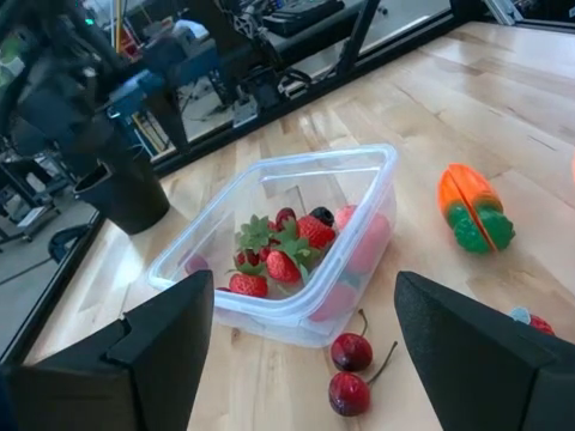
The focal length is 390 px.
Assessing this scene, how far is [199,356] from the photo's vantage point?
0.088 meters

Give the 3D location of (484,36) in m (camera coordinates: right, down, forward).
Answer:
(0.293, -0.267, 0.588)

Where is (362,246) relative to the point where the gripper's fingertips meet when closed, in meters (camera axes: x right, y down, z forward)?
(0.045, 0.001, 0.156)

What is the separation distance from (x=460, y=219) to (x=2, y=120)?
363 mm

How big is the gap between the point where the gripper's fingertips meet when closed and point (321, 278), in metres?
0.113

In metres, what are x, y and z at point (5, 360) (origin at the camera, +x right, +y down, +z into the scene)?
(-0.307, 0.158, 0.403)

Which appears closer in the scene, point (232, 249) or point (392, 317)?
point (392, 317)

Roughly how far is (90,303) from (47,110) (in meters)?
0.239

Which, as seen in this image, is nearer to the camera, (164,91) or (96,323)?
(164,91)

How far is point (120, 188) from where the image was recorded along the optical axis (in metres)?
0.519

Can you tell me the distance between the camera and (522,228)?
10.69 inches

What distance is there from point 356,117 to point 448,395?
50.9cm

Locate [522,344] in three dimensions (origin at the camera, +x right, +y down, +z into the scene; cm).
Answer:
(3.9, 2.2, 6.6)

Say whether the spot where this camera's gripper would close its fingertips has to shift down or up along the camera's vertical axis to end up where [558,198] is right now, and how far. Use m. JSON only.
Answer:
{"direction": "up", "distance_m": 0.032}

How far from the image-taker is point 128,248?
532mm

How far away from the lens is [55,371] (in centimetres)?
3.9

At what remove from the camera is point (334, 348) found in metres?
0.245

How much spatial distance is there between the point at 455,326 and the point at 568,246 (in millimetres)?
217

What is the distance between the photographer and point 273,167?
374 millimetres

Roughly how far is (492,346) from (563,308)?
0.619 ft

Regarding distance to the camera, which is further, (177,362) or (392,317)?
(392,317)

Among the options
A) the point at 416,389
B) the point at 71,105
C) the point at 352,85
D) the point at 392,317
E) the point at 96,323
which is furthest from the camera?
the point at 352,85

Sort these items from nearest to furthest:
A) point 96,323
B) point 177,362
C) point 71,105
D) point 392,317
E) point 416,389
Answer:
1. point 177,362
2. point 416,389
3. point 392,317
4. point 71,105
5. point 96,323

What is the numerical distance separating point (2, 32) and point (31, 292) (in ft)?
9.342

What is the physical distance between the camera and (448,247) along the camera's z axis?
28.6 centimetres

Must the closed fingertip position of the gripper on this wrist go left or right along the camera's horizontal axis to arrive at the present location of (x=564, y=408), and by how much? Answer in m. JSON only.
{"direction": "right", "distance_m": 0.033}

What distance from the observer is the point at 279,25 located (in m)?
0.886
